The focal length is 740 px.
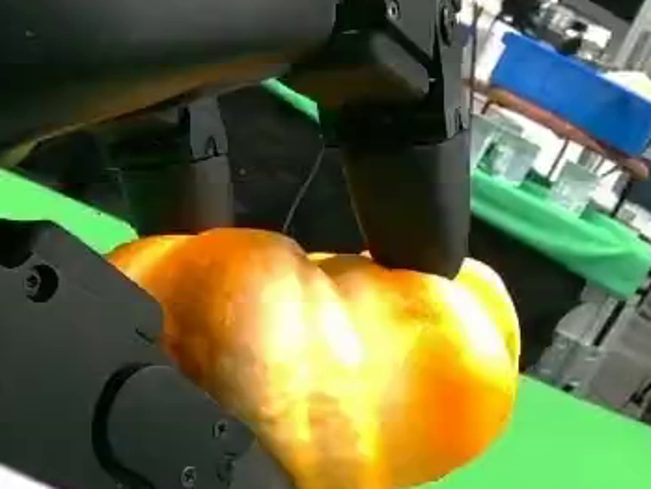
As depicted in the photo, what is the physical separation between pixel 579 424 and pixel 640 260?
45.7cm

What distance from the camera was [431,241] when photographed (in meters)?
0.147

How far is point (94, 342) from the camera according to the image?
9.7 cm

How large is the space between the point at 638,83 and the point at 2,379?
39.82 inches

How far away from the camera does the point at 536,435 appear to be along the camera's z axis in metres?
0.453

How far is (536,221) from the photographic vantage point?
0.881 m

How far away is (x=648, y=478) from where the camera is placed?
1.536ft

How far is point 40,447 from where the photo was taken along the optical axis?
0.090 metres

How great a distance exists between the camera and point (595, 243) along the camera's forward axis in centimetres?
88.7

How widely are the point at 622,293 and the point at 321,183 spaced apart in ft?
1.319

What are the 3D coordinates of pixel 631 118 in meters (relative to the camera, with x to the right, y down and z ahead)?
(0.398, -0.164, 0.941)

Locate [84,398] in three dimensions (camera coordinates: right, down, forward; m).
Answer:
(-0.031, 0.020, 0.096)

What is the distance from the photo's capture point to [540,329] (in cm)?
93.2

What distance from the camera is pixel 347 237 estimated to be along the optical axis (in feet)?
2.861

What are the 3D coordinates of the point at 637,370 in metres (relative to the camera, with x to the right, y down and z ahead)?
(1.381, 0.562, 3.208)
